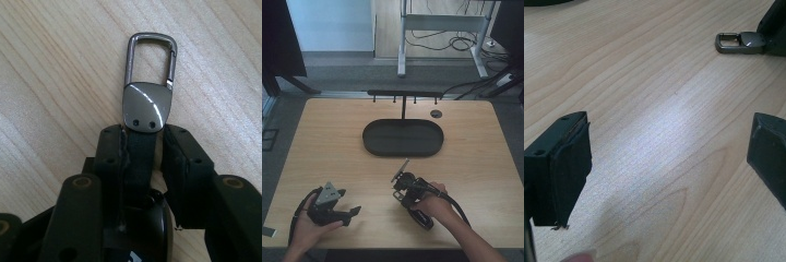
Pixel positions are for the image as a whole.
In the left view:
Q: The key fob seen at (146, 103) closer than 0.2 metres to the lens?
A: Yes
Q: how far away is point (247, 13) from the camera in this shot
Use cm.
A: Its depth is about 10.6 centimetres.
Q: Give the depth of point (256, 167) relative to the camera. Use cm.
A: Its depth is about 11.3 centimetres.
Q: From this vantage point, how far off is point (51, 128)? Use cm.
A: About 10.9 centimetres.
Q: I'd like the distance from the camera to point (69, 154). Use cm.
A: Maybe 11.1 centimetres.
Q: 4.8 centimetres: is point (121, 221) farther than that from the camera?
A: Yes
